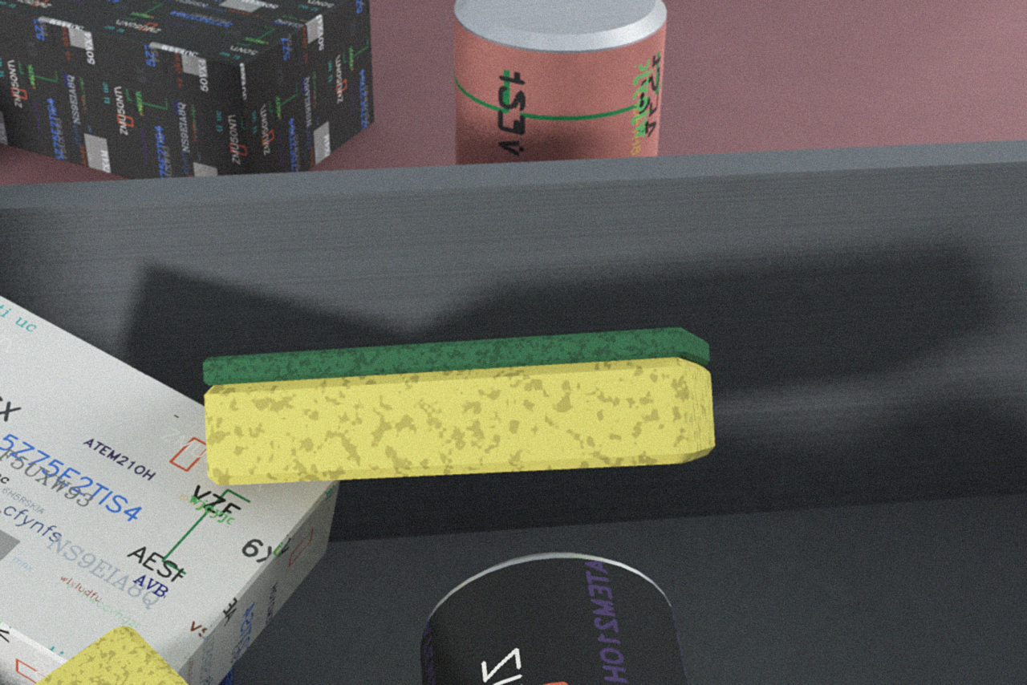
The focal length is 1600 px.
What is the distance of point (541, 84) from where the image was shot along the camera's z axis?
535 mm

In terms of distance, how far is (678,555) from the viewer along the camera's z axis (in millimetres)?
474

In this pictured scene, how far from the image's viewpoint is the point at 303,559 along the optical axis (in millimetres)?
361

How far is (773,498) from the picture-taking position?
1.603 feet

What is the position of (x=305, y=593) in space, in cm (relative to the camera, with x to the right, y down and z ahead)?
(-6.0, 7.2, 45.8)

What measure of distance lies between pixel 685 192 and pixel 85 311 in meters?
0.16

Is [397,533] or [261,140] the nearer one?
[397,533]

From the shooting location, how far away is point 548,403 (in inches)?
12.90

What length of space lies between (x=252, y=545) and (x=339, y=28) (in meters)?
0.38

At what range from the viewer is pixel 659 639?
310 mm

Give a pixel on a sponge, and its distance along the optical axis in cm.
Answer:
(460,407), 33.1 cm

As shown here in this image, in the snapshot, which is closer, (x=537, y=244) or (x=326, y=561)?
(x=537, y=244)

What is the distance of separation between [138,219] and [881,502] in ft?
0.79

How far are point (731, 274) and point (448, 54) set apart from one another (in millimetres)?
379

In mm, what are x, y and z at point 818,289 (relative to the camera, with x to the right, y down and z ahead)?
(85, -15, 448)

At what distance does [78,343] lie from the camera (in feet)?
1.21

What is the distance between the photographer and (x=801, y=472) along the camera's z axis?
48.4cm

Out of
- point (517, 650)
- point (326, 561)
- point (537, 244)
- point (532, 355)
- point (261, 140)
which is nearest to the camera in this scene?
point (517, 650)
